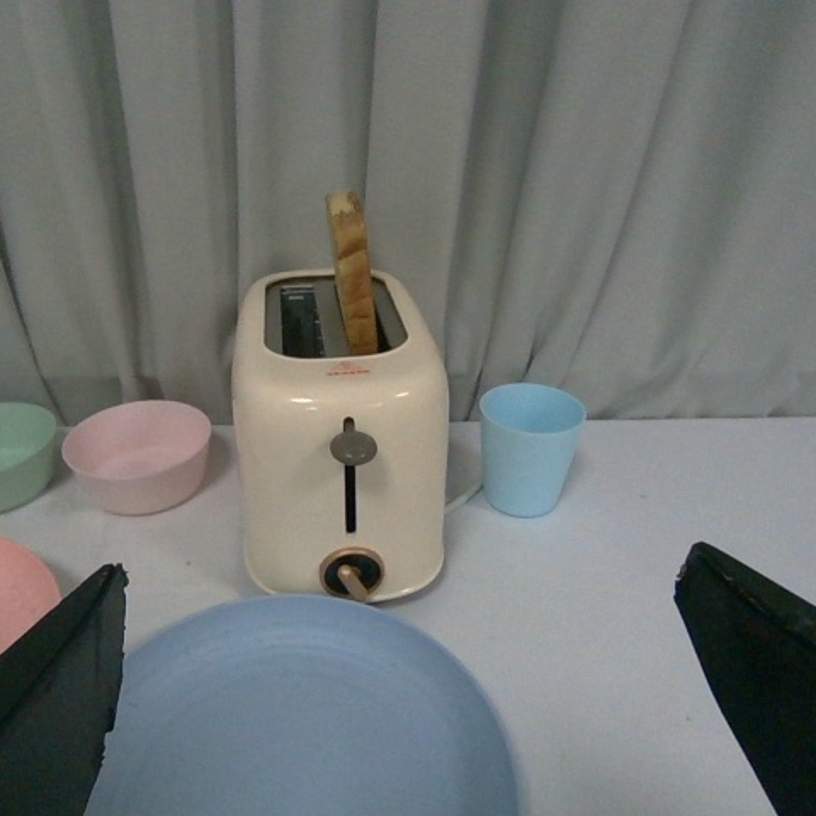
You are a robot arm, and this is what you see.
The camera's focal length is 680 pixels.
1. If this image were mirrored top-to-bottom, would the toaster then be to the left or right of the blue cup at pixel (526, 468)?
Left.
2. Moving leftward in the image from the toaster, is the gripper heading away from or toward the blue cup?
Away from.
